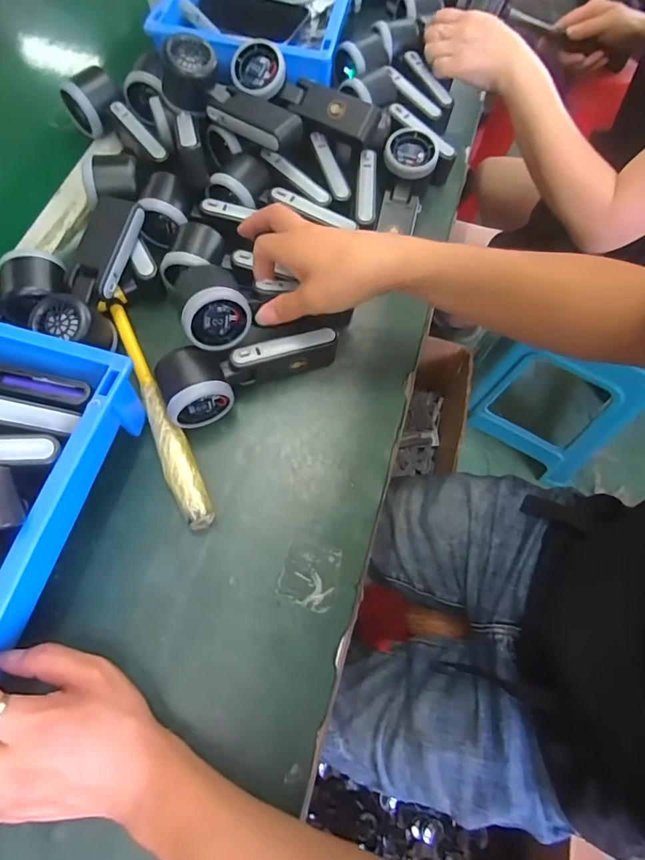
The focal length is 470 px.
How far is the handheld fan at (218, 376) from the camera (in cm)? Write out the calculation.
Edges: (161, 398), (338, 338)
Actual size across the view ≈ 17.1 cm
Size in pixels = √((338 - 161)² + (398 - 338)²) = 187 px
Depth = focal length × actual size / size in pixels = 470 × 17.1 / 187 = 43.0 cm
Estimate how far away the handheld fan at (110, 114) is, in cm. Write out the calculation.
Edges: (85, 68), (158, 163)
Actual size across the view ≈ 13.4 cm
Size in pixels = √((158 - 85)² + (163 - 68)²) = 120 px
Depth = focal length × actual size / size in pixels = 470 × 13.4 / 120 = 52.5 cm
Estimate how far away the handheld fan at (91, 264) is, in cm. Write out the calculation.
Edges: (102, 196), (70, 341)
Actual size across the view ≈ 14.1 cm
Size in pixels = √((102 - 70)² + (341 - 196)²) = 148 px
Depth = focal length × actual size / size in pixels = 470 × 14.1 / 148 = 44.8 cm
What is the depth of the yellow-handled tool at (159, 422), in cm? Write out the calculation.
Edges: (113, 297), (203, 530)
Actual size across the view ≈ 23.2 cm
Size in pixels = √((203 - 113)² + (530 - 297)²) = 250 px
Depth = focal length × actual size / size in pixels = 470 × 23.2 / 250 = 43.6 cm
